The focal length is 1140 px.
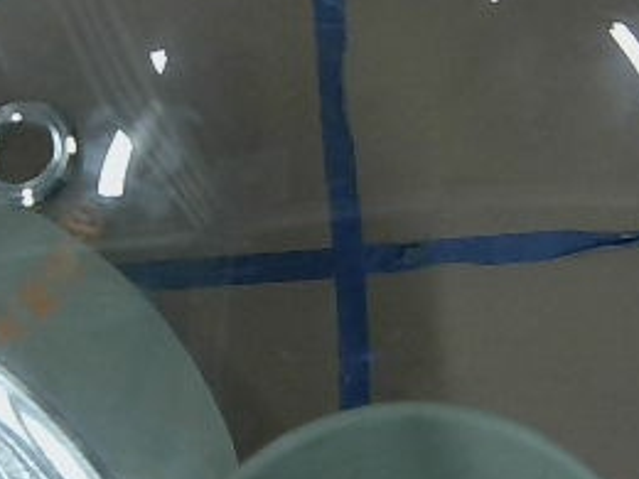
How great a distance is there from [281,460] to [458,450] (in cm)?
2.4

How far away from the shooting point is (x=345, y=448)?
6.23 inches

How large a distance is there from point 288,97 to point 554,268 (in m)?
0.102

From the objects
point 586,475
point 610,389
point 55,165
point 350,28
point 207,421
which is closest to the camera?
point 586,475

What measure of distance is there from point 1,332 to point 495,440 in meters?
0.125

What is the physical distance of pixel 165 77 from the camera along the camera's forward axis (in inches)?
13.48

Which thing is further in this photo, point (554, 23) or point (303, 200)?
point (303, 200)

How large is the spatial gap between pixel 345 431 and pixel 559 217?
0.224 metres

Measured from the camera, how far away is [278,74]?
13.89 inches

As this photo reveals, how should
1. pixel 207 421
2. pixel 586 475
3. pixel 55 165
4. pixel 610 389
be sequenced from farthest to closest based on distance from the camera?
pixel 610 389 → pixel 55 165 → pixel 207 421 → pixel 586 475

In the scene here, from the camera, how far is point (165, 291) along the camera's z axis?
1.208 feet

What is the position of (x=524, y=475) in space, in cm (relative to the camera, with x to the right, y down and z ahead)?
(2.7, 3.1, 15.2)

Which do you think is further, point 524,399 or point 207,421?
point 524,399

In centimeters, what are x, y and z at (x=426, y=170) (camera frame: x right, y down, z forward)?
(3.4, -2.2, 36.5)

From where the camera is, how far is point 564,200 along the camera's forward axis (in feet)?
1.204

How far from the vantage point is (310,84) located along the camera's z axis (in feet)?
1.172

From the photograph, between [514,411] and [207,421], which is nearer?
[207,421]

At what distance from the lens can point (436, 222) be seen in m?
0.368

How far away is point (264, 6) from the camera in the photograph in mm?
345

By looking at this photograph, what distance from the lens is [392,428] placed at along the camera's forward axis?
0.159m

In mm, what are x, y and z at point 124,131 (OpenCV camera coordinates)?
(-59, -32, 343)

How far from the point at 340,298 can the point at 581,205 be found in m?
0.083
